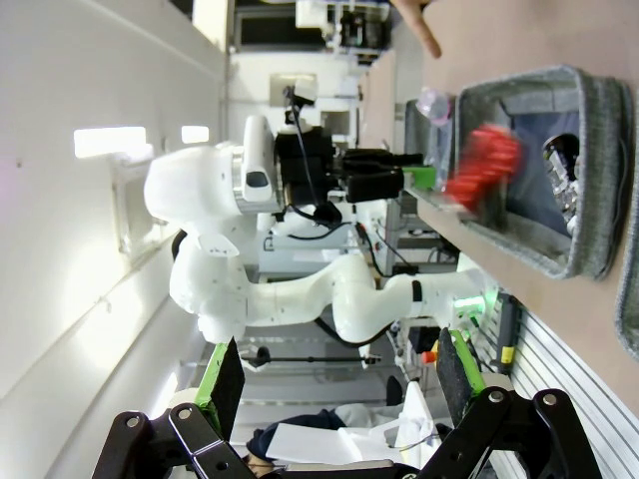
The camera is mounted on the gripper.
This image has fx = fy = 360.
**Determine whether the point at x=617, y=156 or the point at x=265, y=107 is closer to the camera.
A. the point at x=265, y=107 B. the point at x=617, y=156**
B

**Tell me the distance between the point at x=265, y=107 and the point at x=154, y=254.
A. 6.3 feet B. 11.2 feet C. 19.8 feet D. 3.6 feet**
B

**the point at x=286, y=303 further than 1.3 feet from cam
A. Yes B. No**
A

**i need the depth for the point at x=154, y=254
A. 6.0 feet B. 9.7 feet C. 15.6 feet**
B

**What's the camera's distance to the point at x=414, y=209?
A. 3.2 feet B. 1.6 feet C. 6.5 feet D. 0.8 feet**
C

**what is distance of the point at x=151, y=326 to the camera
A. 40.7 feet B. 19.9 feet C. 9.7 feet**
C

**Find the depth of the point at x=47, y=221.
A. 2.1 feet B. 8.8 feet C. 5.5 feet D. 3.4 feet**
C

